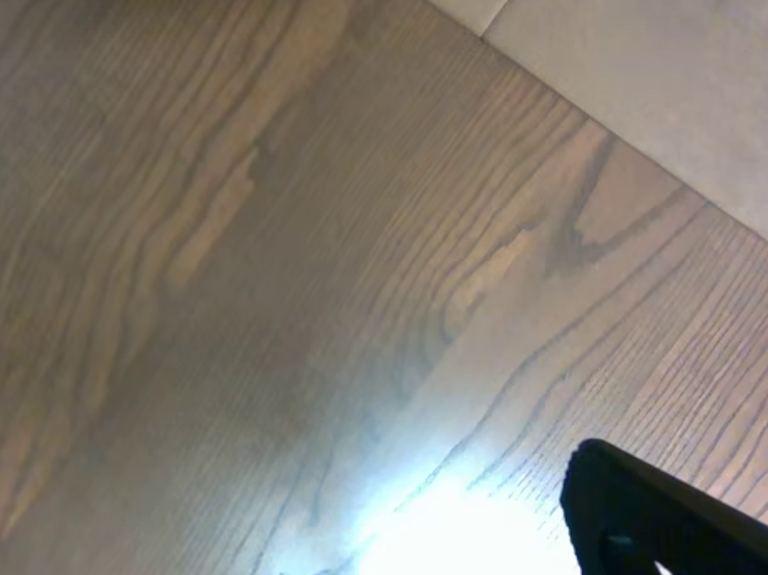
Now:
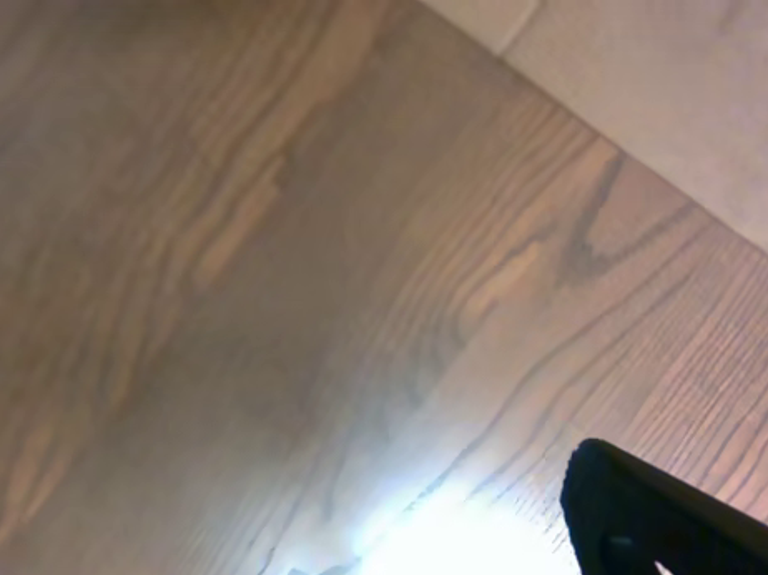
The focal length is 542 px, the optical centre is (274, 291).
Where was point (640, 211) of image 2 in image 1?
[632, 196]
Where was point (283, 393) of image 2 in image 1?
[266, 395]
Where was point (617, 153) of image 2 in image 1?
[607, 136]
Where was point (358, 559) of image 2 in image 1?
[347, 561]
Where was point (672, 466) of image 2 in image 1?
[667, 456]
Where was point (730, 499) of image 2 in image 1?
[727, 489]
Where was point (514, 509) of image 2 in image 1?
[508, 505]
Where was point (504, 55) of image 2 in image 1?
[487, 35]
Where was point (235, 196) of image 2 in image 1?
[209, 192]
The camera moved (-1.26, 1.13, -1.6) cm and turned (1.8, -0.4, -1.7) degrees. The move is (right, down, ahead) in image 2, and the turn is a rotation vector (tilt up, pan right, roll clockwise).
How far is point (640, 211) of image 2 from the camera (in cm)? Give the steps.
In image 1: (632, 196)
Lens distortion: small
With the camera's turn undone = (632, 196) rotated by (-1.8, 0.4, 1.7) degrees = (638, 224)
Disparity in y = 224 - 211 = 13 px
Pixels from centre = 224 - 291 = -67 px
Depth = (focal length × move down - pixels from centre × move ahead) / disparity = (542 × 1.13 - (-67) × (-1.6)) / 13 = (612.46 - 107.2) / 13 = 505.26 / 13 = 38.9 cm
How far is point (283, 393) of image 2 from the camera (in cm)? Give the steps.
In image 1: (266, 395)
Lens distortion: small
With the camera's turn undone = (266, 395) rotated by (-1.8, 0.4, 1.7) degrees = (266, 413)
Disparity in y = 413 - 393 = 20 px
Pixels from centre = 413 - 291 = 122 px
Depth = (focal length × move down - pixels from centre × move ahead) / disparity = (542 × 1.13 - 122 × (-1.6)) / 20 = (612.46 - (-195.2)) / 20 = 807.66 / 20 = 40.4 cm
